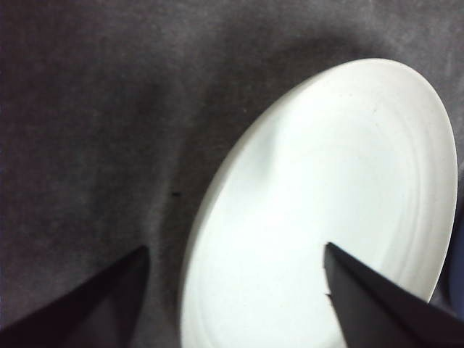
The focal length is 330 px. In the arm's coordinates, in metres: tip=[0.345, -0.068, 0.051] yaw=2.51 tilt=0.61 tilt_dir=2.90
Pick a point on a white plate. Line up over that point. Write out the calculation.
White plate: at (346, 163)
Spot straight below the gripper: (212, 237)
Error right in the image ~ 0.087 m
Error up in the image ~ 0.027 m
Image right, in the arm's axes = (cos(yaw), sin(yaw)) = (cos(2.51), sin(2.51)) = (-0.807, 0.590)
Image up, in the arm's axes = (-sin(yaw), cos(yaw)) = (-0.590, -0.807)
Move = error right * image right + error up * image up = 0.087 * (-0.807, 0.590) + 0.027 * (-0.590, -0.807) = (-0.086, 0.030) m
Goal = tip + move = (0.345, -0.068) + (-0.086, 0.030) = (0.259, -0.038) m
Distance to move = sqrt((-0.086)**2 + 0.030**2) = 0.091 m
Lined up already (within 0.02 m)? 0.091 >= 0.02, so no
